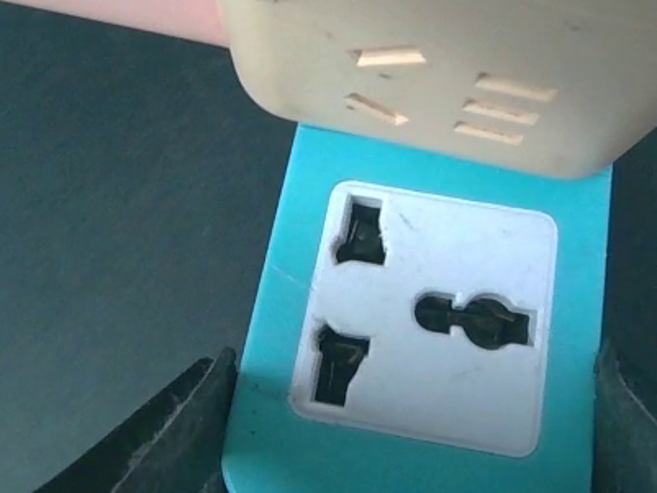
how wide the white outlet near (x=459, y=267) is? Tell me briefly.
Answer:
Looks like 3.3 cm.
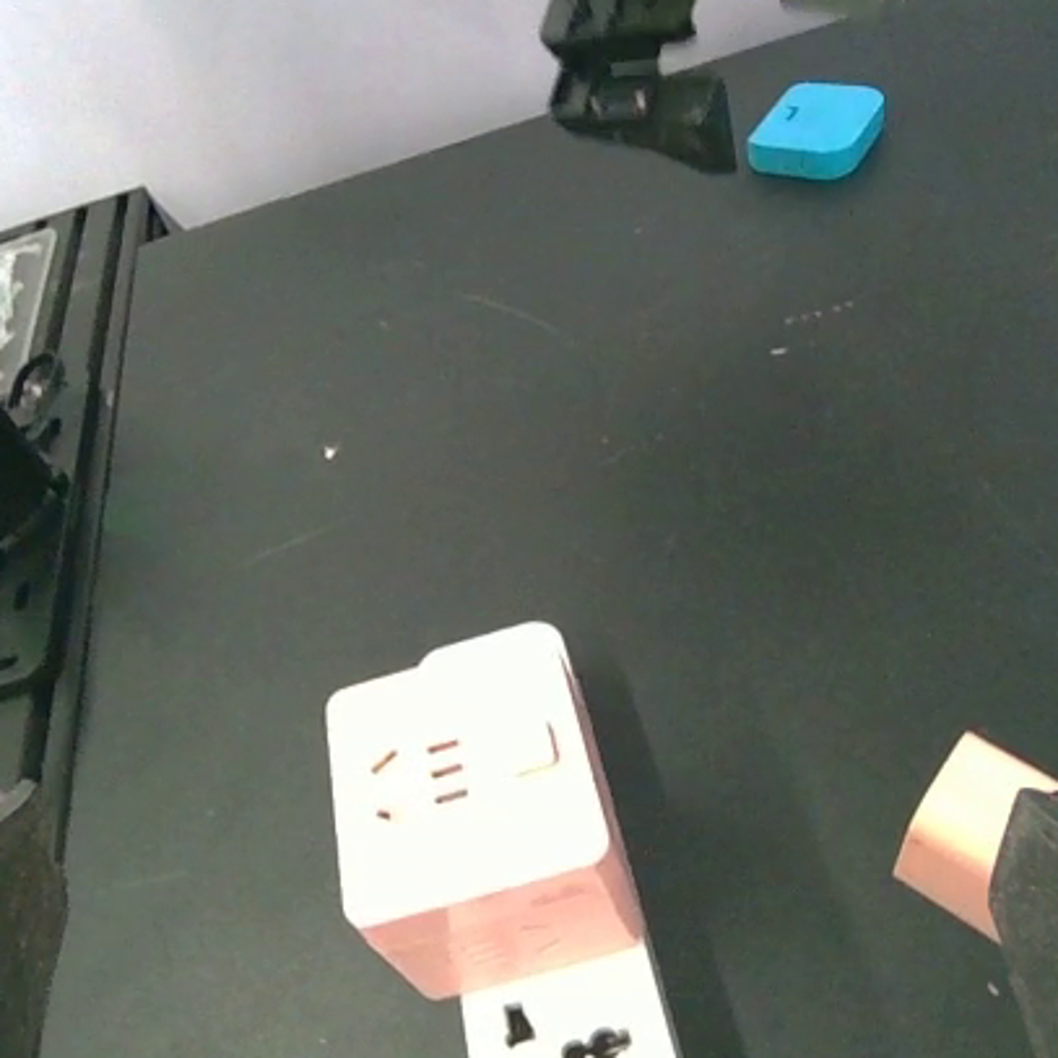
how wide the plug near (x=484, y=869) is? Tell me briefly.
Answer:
Looks like 6.1 cm.
